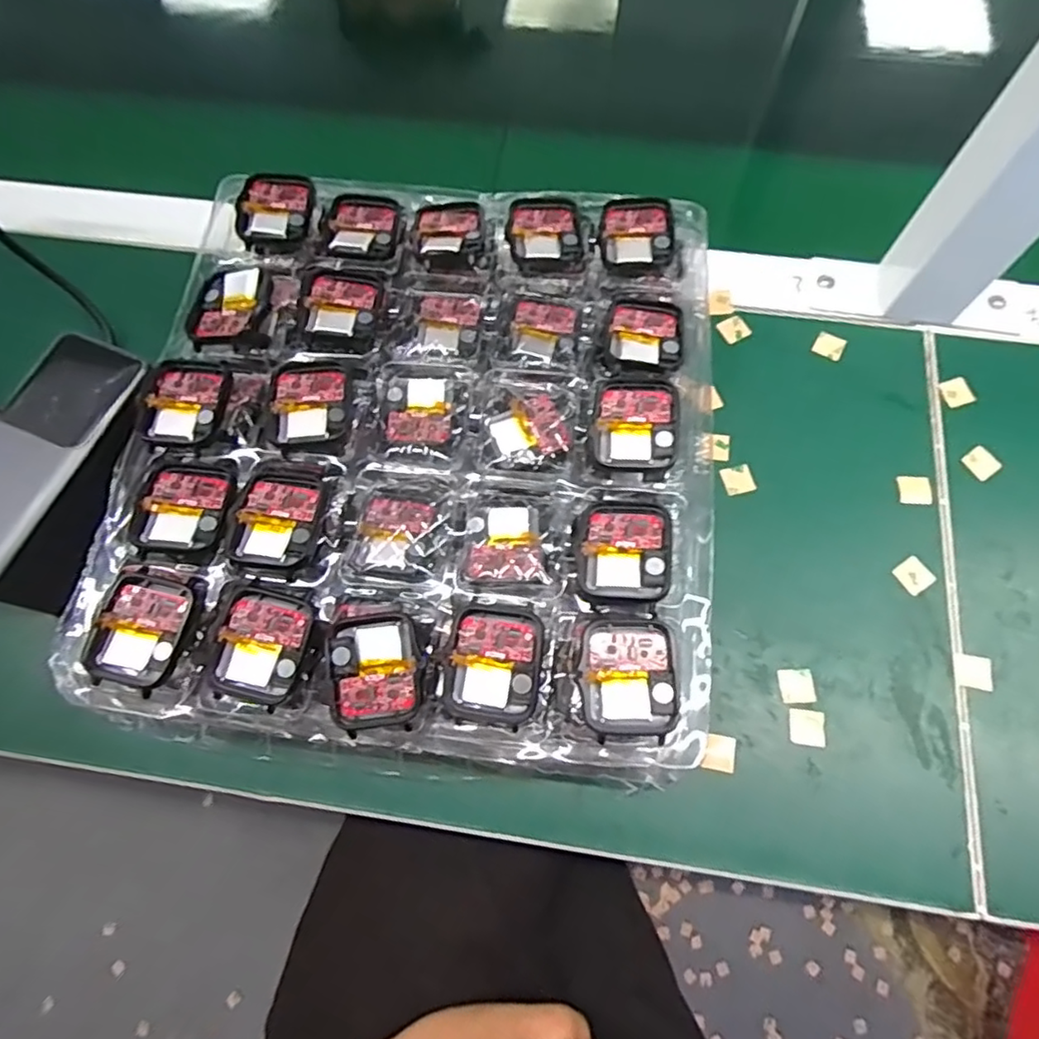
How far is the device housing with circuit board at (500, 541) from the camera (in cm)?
26.7
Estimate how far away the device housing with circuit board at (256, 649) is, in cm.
24.8
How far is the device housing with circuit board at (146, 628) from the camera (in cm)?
25.0
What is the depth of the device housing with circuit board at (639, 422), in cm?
27.6
